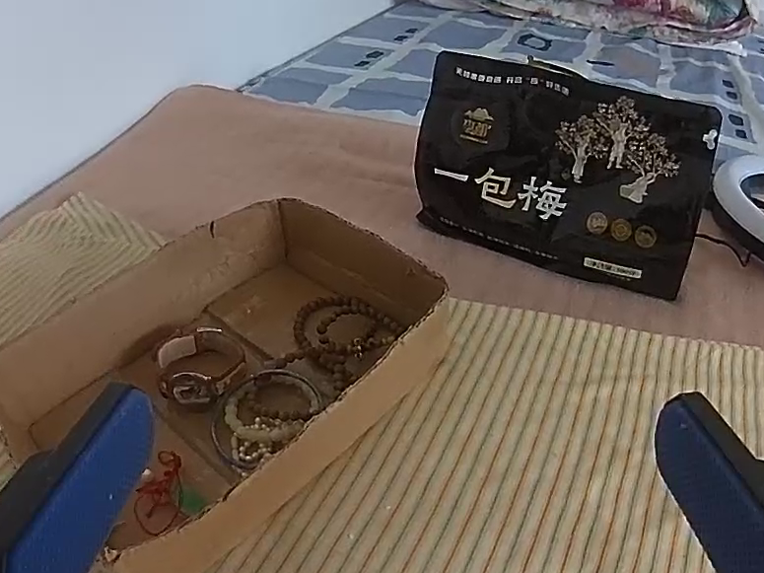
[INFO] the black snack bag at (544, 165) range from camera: 46.6 cm.
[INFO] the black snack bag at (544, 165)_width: 15.2 cm.
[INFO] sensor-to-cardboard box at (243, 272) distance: 44.6 cm.
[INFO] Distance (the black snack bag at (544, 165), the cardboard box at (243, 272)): 24.6 cm.
